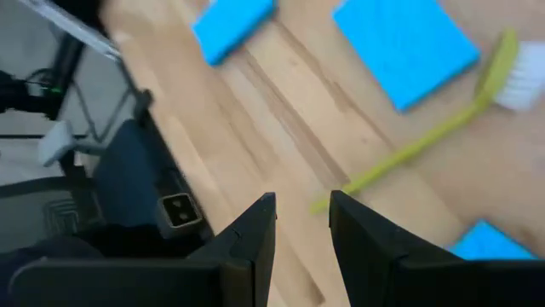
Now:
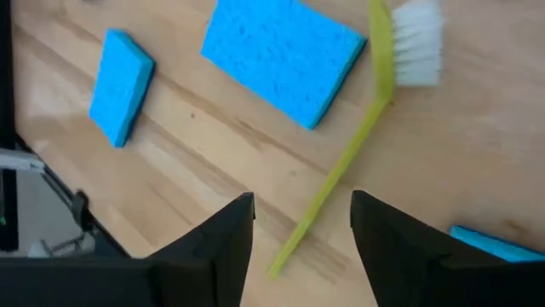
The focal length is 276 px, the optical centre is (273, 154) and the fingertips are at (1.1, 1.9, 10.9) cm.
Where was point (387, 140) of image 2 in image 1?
[459, 141]
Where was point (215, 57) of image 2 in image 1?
[343, 24]
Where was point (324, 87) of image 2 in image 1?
[429, 82]
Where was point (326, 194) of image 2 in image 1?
[385, 166]
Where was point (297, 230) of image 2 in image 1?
[347, 186]
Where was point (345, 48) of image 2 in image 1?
[462, 59]
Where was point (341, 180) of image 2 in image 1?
[405, 160]
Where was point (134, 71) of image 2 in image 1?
[254, 8]
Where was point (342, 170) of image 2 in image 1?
[409, 153]
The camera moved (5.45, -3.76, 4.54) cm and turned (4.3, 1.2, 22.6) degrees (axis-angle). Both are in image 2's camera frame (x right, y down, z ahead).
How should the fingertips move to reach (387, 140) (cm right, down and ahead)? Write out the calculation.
In image 1: (459, 141)
Lens distortion: small
With the camera's turn undone = (459, 141) rotated by (-4.3, -1.2, -22.6) degrees = (434, 93)
Shift in x = 434 − 387 = 47 px
Pixels from centre = 434 − 273 = 161 px
Depth = (focal length × move right − pixels from centre × move ahead) / shift = (276 × 5.45 − 161 × 4.54) / 47 = (1504.2 − 730.94) / 47 = 773.26 / 47 = 16.5 cm
Right of the camera = (x − centre x) × depth / focal length = (387 − 273) × 16.5 / 276 = 6.8 cm
Down from the camera = (y − centre y) × depth / focal length = (140 − 154) × 16.5 / 276 = -0.8 cm
From the fingertips = (right, down, depth) − fingertips = (6.8, -0.8, 16.5) − (1.1, 1.9, 10.9) = (5.7, -2.7, 5.6) cm
Between the fingers? no
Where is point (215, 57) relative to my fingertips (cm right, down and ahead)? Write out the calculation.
In image 1: (343, 24)
Lens distortion: small
With the camera's turn undone = (343, 24) rotated by (-4.3, -1.2, -22.6) degrees = (286, 33)
Shift in x = 286 − 215 = 71 px
Pixels from centre = 286 − 273 = 13 px
Depth = (focal length × move right − pixels from centre × move ahead) / shift = (276 × 5.45 − 13 × 4.54) / 71 = (1504.2 − 59.02) / 71 = 1445.18 / 71 = 20.4 cm
Right of the camera = (x − centre x) × depth / focal length = (215 − 273) × 20.4 / 276 = -4.3 cm
Down from the camera = (y − centre y) × depth / focal length = (57 − 154) × 20.4 / 276 = -7.2 cm
From the fingertips = (right, down, depth) − fingertips = (-4.3, -7.2, 20.4) − (1.1, 1.9, 10.9) = (-5.4, -9.1, 9.5) cm
Between the fingers? no
